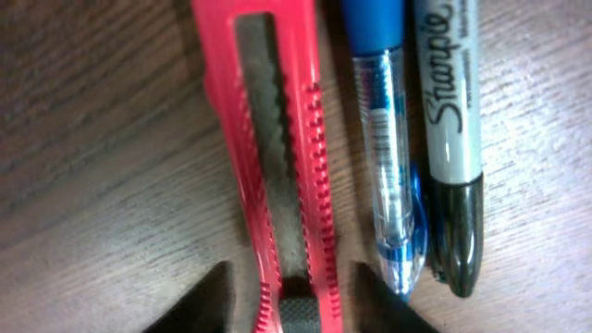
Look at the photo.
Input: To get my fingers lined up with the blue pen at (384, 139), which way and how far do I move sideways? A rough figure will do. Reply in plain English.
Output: Should be 23 millimeters right.
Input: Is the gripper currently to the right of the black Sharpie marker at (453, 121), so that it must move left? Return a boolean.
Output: false
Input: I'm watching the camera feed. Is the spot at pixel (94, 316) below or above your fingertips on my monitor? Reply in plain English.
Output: In the camera image, the spot at pixel (94, 316) is below the fingertips.
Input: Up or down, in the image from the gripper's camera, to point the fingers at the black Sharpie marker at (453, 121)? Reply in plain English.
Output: The gripper should go up.
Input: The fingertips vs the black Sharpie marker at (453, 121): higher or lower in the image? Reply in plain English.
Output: In the image, the fingertips appear lower than the black Sharpie marker at (453, 121).
